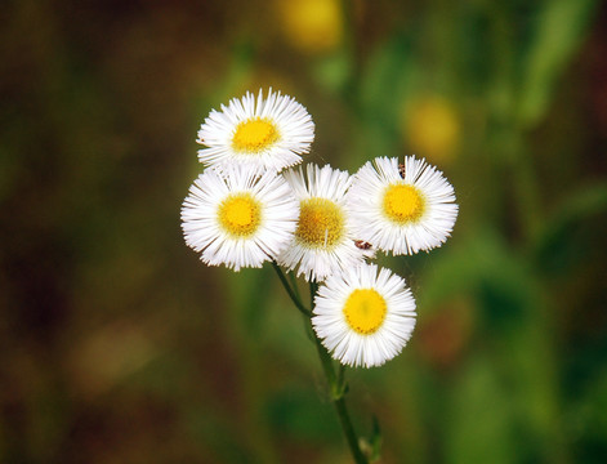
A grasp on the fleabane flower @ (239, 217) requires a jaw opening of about 1.6 centimetres.
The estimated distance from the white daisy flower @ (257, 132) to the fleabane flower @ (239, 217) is 1.5 centimetres.
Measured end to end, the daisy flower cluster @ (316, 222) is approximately 3.9 centimetres.
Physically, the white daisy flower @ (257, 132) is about 1.7 centimetres in length.
